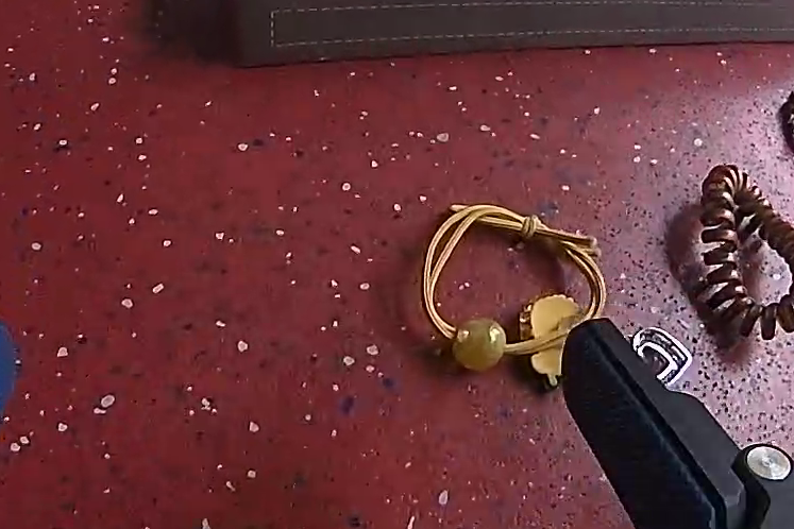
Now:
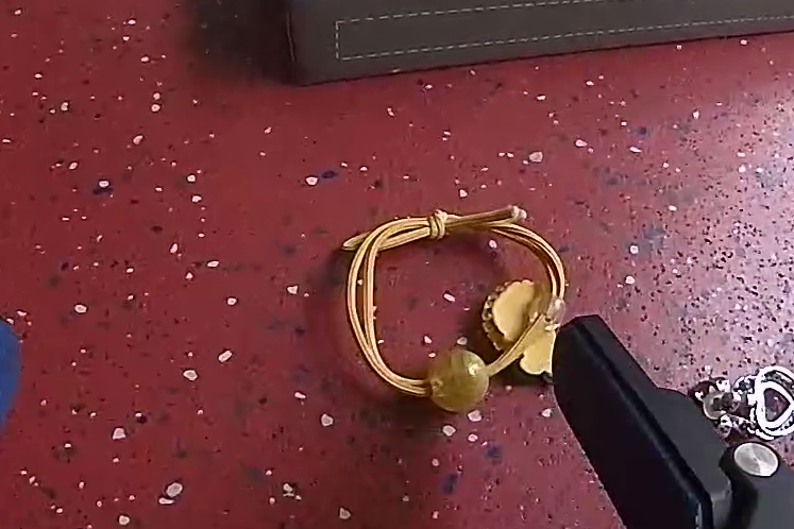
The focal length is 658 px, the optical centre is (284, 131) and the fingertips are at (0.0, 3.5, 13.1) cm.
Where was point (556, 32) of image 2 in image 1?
[469, 31]
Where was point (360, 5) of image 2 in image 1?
out of view
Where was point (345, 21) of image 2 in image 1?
[279, 12]
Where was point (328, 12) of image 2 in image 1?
[265, 3]
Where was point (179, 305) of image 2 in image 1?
[121, 246]
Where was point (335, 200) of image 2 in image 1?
[261, 164]
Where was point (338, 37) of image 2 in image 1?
[274, 26]
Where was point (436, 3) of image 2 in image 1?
[359, 0]
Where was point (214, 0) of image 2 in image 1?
out of view
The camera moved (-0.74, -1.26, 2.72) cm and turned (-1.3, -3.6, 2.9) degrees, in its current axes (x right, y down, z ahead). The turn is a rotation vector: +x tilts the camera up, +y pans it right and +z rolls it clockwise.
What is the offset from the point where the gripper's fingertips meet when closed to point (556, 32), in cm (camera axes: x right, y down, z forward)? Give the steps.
Same point in image 1: (469, 31)
Lens distortion: too large to triangulate
Depth by eye ~ 18.8 cm
Right of the camera ~ 8.3 cm
Down from the camera ~ -3.1 cm
Offset = (right, down, depth) - fingertips = (8.3, -3.1, 18.8) - (0.0, 3.5, 13.1) = (8.3, -6.6, 5.7) cm
If I closed now, would that point be between the fingertips? no
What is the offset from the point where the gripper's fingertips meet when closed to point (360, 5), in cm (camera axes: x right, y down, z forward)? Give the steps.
Same point in image 1: out of view, so can't triangulate
Depth by eye ~ 17.4 cm
Right of the camera = (x - centre x) * depth / focal length = (360 - 284) * 17.4 / 658 = 2.0 cm
Down from the camera = (y - centre y) * depth / focal length = (5 - 131) * 17.4 / 658 = -3.3 cm
Offset = (right, down, depth) - fingertips = (2.0, -3.3, 17.4) - (0.0, 3.5, 13.1) = (2.0, -6.8, 4.3) cm
If I closed now, would that point be between the fingertips? no
